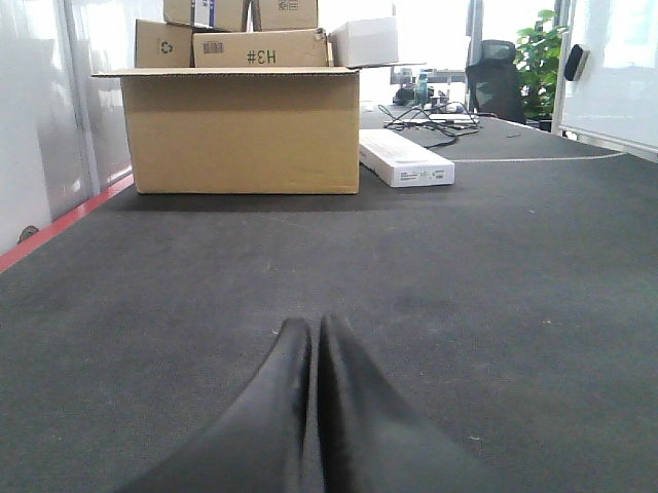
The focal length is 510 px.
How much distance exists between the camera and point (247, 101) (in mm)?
952

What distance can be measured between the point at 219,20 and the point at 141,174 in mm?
335

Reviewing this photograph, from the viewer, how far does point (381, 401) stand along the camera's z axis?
81 mm

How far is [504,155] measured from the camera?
141.3cm

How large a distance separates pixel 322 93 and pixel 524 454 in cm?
73.1

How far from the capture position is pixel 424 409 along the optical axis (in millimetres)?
391

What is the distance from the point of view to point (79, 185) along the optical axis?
3.398 ft

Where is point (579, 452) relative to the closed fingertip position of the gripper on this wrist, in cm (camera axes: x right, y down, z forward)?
(17.6, 12.4, 22.8)

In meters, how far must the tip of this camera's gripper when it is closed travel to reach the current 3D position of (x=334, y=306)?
0.439

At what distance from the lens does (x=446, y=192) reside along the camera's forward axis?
1023 mm

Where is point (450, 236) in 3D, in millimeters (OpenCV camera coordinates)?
(199, 18, 770)

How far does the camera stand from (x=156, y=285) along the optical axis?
2.020 ft

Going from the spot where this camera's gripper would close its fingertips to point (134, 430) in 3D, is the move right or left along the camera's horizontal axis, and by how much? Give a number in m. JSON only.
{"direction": "left", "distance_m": 0.135}

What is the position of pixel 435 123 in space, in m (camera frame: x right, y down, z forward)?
(0.464, -0.406, 2.038)

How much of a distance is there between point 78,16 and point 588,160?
4.023 feet

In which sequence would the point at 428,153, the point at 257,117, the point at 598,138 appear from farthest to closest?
the point at 598,138 > the point at 428,153 > the point at 257,117

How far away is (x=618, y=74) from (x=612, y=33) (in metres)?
0.130

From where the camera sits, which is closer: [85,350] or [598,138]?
[85,350]

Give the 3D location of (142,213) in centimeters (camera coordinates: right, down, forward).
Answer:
(-31.6, -2.1, 91.3)

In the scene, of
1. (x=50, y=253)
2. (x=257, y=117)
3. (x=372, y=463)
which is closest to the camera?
(x=372, y=463)

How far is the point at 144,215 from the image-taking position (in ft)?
2.970

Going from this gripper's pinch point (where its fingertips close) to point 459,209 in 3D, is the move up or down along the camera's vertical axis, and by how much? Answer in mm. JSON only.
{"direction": "up", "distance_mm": 59}

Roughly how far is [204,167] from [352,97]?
31.9 cm

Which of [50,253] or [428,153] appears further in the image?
[428,153]

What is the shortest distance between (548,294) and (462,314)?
0.394 feet

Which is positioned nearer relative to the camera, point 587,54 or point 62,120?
point 62,120

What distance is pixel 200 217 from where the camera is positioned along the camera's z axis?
885mm
